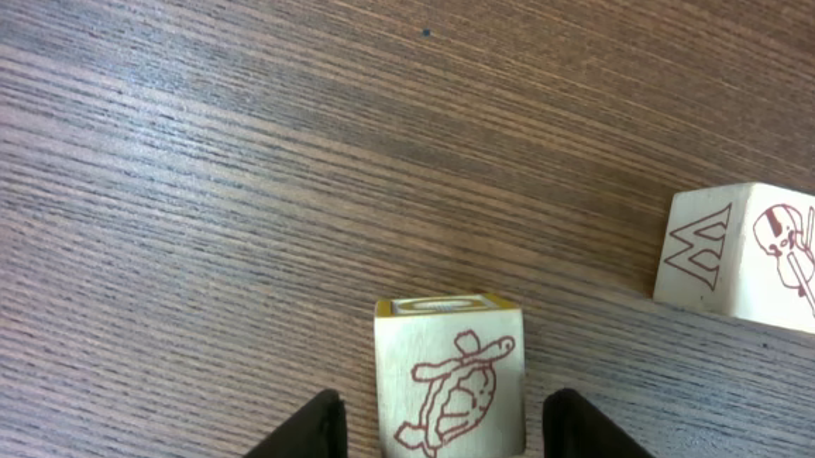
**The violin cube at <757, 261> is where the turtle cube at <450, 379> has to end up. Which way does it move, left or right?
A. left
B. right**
B

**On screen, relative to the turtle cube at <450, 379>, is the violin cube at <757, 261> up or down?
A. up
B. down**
A

